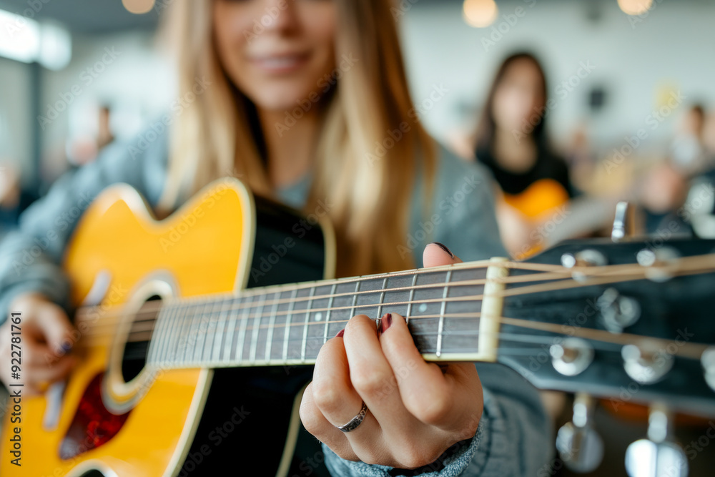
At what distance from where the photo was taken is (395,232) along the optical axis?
2.60 feet

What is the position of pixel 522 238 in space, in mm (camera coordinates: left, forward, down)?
(-674, 1826, 0)

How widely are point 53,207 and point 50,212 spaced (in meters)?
0.02

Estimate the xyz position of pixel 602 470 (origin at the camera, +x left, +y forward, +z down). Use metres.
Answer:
(-0.84, 1.54, 0.80)

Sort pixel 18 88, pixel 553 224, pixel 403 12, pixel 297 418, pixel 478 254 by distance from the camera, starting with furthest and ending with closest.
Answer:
pixel 18 88, pixel 403 12, pixel 553 224, pixel 478 254, pixel 297 418

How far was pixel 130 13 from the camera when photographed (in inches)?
110

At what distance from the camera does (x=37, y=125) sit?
10.2 feet

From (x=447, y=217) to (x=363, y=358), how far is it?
517mm

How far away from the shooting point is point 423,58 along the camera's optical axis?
2699mm

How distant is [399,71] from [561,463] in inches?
52.7

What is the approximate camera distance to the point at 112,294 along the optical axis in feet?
2.54

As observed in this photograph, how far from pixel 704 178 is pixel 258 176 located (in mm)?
2186

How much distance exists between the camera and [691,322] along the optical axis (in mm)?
224

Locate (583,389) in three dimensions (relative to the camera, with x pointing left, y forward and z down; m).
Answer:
(-0.13, 0.26, 0.09)

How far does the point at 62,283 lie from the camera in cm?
85

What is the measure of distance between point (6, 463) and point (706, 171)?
2801 mm

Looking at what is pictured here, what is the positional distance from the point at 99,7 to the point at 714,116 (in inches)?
138

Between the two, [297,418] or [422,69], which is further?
[422,69]

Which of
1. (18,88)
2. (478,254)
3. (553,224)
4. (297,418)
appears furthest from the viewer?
(18,88)

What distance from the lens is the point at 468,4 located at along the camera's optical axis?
8.52 feet

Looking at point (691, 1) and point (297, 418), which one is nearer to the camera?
point (297, 418)

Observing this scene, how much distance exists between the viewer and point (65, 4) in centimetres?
262

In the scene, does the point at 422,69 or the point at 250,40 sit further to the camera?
the point at 422,69
